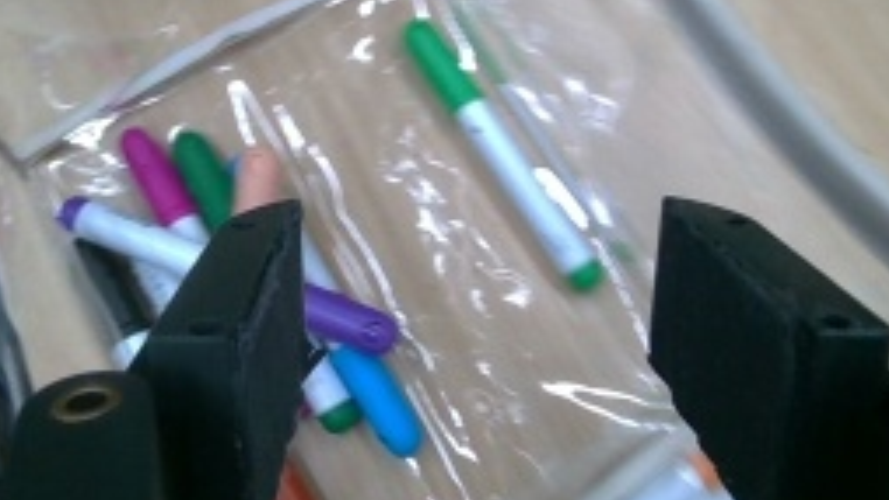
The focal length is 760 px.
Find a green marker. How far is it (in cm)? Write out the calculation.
Pixel: (561, 243)
Opposite edges: (411, 22), (592, 284)
Size in pixels = √((592 - 411)² + (284 - 22)²) = 318 px
Actual size ≈ 13.3 cm
Distance = focal length · actual size / size in pixels = 760 · 13.3 / 318 = 31.8 cm
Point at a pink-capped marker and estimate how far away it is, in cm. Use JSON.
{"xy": [162, 183], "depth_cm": 29.9}
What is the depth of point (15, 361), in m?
0.295
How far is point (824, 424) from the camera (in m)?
0.070
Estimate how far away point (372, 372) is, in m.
0.280
